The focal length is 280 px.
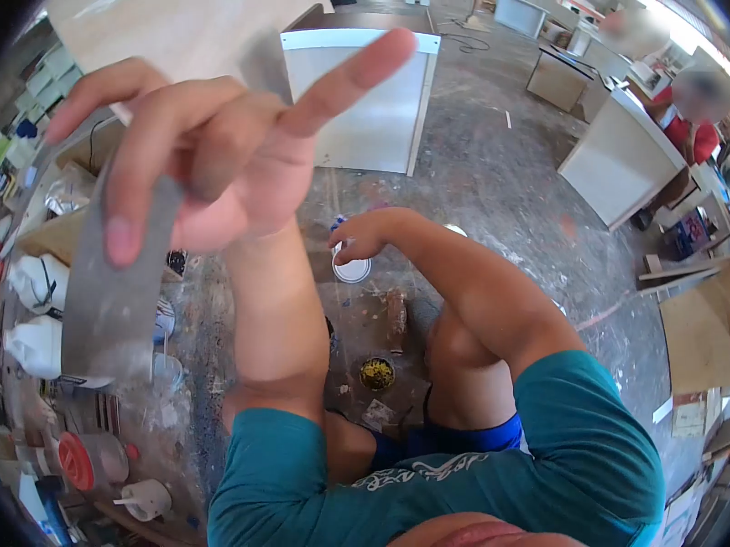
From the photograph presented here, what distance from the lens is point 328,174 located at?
1.070 m

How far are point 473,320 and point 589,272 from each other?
1.000 m

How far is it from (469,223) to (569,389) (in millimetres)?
861

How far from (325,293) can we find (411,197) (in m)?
0.473

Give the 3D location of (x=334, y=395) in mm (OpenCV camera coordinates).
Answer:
(-90, 353, 758)

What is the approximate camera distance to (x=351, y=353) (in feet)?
2.615

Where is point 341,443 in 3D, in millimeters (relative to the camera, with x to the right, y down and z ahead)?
(-42, 295, 422)

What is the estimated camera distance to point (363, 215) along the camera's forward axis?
39.6 centimetres

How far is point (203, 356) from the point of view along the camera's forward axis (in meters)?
0.559

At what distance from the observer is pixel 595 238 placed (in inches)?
37.68

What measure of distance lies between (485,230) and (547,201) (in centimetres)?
41.1

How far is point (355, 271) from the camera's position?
2.510ft

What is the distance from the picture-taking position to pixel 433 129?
115.1 cm

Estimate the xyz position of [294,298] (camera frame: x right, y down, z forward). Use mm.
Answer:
(-60, 21, 231)

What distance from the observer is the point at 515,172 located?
109.3cm

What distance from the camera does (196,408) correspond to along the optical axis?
483 millimetres

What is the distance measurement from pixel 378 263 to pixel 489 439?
0.647m
